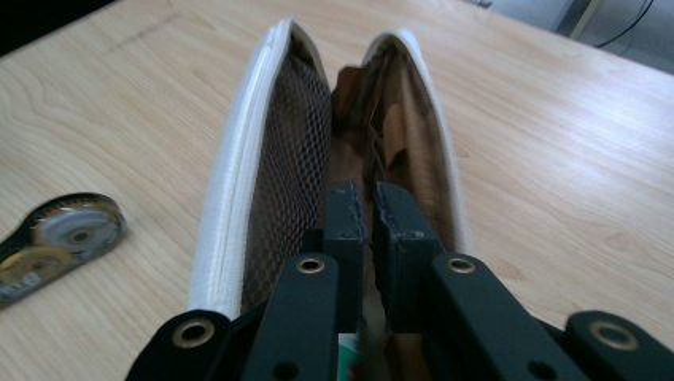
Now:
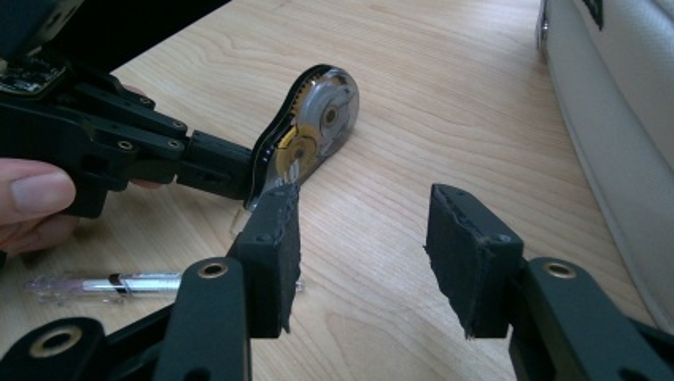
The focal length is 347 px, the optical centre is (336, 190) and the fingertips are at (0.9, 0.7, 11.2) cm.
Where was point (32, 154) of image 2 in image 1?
out of view
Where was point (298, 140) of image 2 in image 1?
[32, 258]
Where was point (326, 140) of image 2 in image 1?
[83, 250]
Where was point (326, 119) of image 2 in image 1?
[75, 239]
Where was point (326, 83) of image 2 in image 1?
[80, 210]
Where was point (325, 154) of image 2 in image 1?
[79, 261]
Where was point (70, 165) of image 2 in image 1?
out of view
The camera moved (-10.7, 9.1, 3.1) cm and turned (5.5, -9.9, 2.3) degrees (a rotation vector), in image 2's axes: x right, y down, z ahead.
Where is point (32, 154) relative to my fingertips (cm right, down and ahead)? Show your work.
Same point in image 1: out of view, so can't triangulate
Depth by eye ≈ 13.6 cm
Right of the camera = (x - centre x) * depth / focal length = (32 - 336) * 13.6 / 347 = -11.9 cm
Down from the camera = (y - centre y) * depth / focal length = (154 - 190) * 13.6 / 347 = -1.4 cm
From the fingertips = (right, down, depth) - fingertips = (-11.9, -1.4, 13.6) - (0.9, 0.7, 11.2) = (-12.8, -2.1, 2.4) cm
Between the fingers? no
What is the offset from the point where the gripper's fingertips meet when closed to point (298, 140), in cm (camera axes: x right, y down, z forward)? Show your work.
Same point in image 1: (32, 258)
Lens distortion: small
With the camera's turn undone = (32, 258) rotated by (-5.5, 9.9, -2.3) degrees = (123, 293)
Parallax in x = 123 - 298 = -175 px
Pixels from centre = 123 - 336 = -213 px
Depth = (focal length * move right - pixels from centre * move ahead) / parallax = (347 * (-10.7) - (-213) * 3.1) / (-175) = (-3712.9 - (-660.3)) / (-175) = -3052.6 / (-175) = 17.4 cm
Right of the camera = (x - centre x) * depth / focal length = (298 - 336) * 17.4 / 347 = -1.9 cm
Down from the camera = (y - centre y) * depth / focal length = (140 - 190) * 17.4 / 347 = -2.5 cm
From the fingertips = (right, down, depth) - fingertips = (-1.9, -2.5, 17.4) - (0.9, 0.7, 11.2) = (-2.8, -3.2, 6.2) cm
Between the fingers? no
